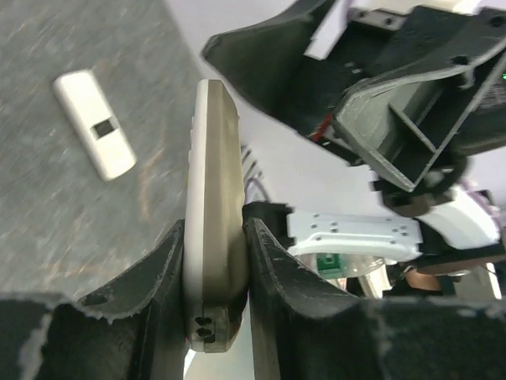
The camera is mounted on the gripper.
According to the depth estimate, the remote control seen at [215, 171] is 5.4 inches from the camera.
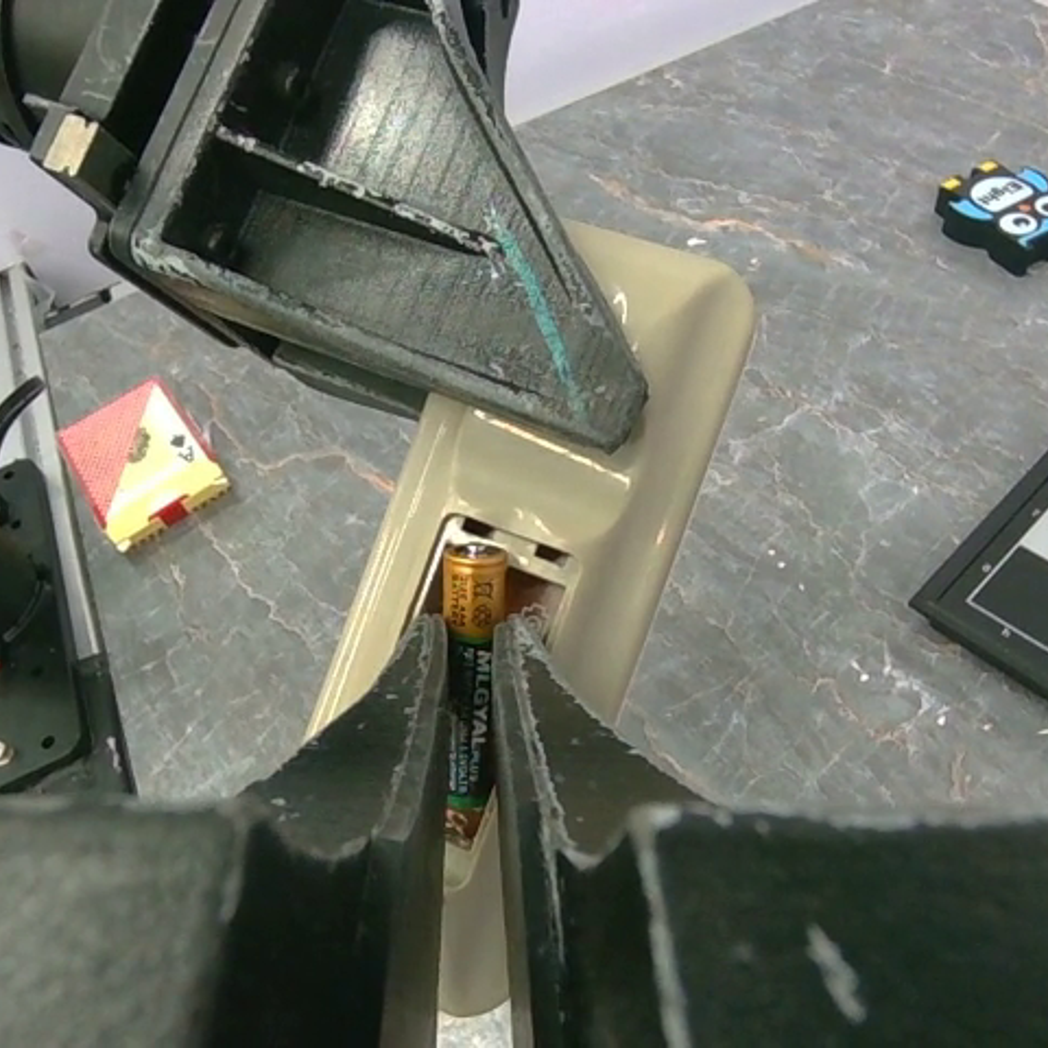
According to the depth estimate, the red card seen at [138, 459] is 19.4 inches from the camera.
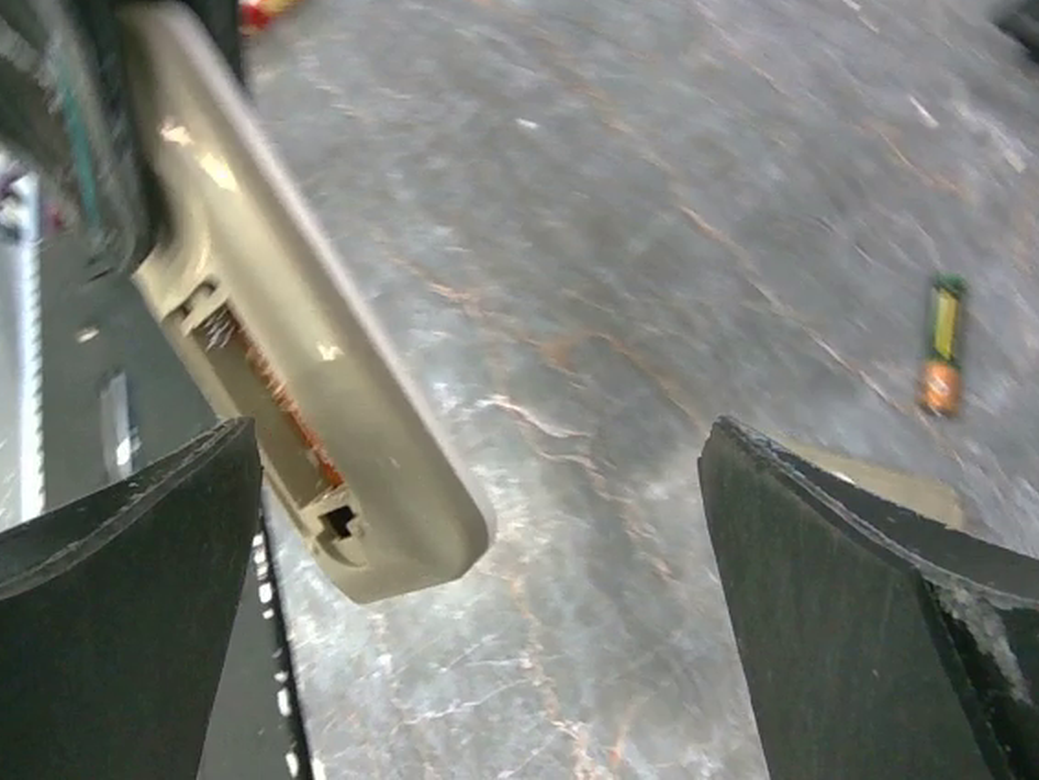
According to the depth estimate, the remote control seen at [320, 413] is 6.1 inches from the camera.
